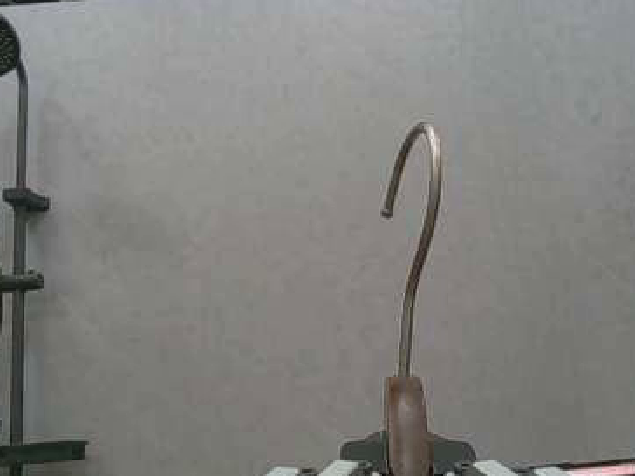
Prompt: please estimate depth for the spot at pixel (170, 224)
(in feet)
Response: 5.1

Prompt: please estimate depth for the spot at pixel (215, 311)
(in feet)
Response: 4.9

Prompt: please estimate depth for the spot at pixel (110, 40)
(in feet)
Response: 5.6

